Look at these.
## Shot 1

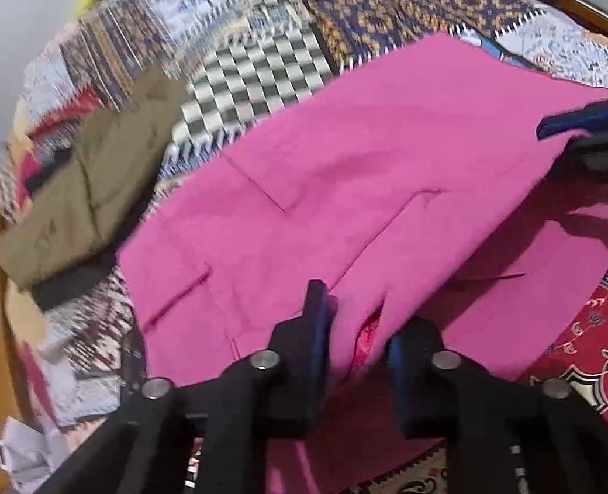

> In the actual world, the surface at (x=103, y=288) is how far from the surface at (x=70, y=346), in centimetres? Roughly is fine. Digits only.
8
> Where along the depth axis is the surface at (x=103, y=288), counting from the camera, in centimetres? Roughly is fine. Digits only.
35
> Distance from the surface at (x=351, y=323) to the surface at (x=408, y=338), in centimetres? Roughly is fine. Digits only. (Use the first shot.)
2
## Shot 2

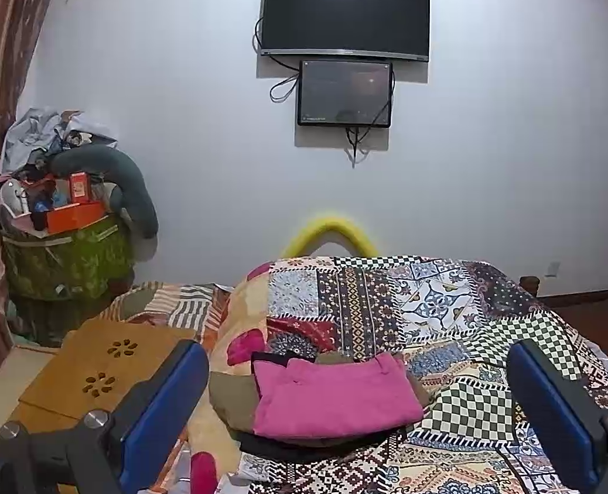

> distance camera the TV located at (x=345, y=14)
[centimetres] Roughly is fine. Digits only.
128
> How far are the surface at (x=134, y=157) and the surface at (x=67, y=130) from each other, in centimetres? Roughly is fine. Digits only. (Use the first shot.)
26
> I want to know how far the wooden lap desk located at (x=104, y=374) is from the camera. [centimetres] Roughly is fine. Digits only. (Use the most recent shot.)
65
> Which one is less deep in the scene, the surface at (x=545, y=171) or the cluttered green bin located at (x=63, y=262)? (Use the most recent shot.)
cluttered green bin located at (x=63, y=262)
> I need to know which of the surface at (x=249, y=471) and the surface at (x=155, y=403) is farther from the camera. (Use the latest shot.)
surface at (x=249, y=471)
